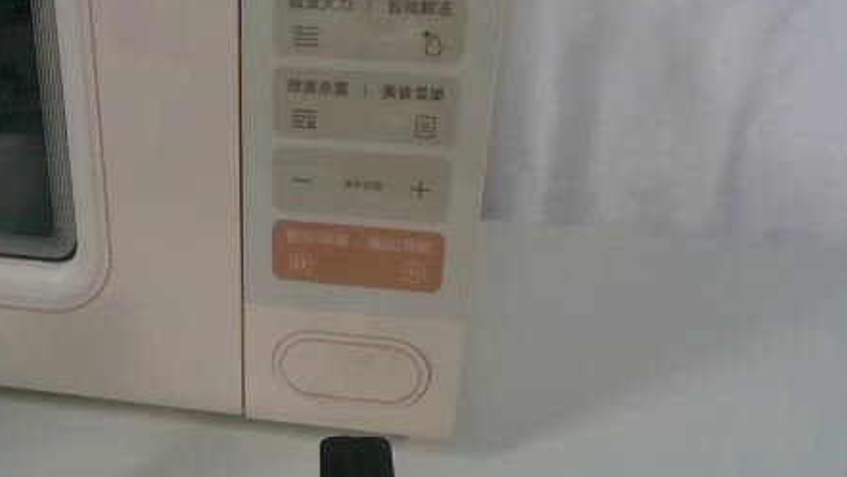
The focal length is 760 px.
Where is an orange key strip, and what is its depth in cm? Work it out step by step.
Location: (357, 257)
Edges: (273, 248), (442, 264)
Span in pixels = √((442 − 273)² + (264 − 248)²) = 170 px
True span ≈ 5.8 cm
Distance from the camera = focal length × true span ÷ span in pixels = 760 × 5.8 ÷ 170 = 25.9 cm
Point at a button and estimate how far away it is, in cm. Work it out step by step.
Location: (353, 368)
Edges: (272, 359), (430, 376)
Span in pixels = √((430 − 272)² + (376 − 359)²) = 159 px
True span ≈ 5.8 cm
Distance from the camera = focal length × true span ÷ span in pixels = 760 × 5.8 ÷ 159 = 27.7 cm
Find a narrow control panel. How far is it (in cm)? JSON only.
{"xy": [370, 77], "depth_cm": 23.6}
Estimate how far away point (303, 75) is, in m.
0.238
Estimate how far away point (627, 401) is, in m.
0.333
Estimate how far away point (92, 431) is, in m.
0.299
